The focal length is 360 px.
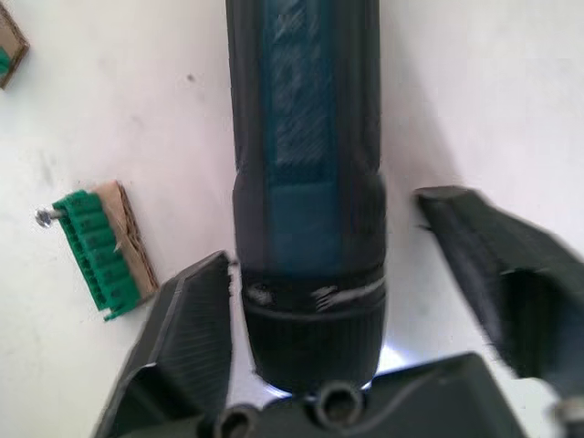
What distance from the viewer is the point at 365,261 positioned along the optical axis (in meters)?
0.080

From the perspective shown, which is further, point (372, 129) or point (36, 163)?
point (36, 163)

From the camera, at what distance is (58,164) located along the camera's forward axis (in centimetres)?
12.5

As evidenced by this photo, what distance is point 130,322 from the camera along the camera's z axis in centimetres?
12.9

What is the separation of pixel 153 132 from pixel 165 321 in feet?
0.216

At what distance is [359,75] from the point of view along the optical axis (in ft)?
0.246

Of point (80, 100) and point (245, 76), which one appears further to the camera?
point (80, 100)

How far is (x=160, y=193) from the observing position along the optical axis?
11.6cm

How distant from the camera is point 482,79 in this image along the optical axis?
90mm

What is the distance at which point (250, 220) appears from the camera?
0.081 metres

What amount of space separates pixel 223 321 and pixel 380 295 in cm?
4.0

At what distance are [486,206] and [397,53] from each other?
4.6cm

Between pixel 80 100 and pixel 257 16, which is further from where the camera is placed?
pixel 80 100

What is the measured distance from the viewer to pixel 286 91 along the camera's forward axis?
0.073m

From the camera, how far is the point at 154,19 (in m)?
0.107

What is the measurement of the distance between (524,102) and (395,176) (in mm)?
36

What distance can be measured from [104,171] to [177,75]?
4.2 centimetres

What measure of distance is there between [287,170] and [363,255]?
25 millimetres

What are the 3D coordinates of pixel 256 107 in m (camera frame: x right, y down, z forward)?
(-0.008, -0.023, 0.076)

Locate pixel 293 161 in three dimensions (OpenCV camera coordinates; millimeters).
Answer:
(0, -12, 75)

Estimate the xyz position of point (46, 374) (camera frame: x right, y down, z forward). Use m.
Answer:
(-0.099, 0.064, 0.141)
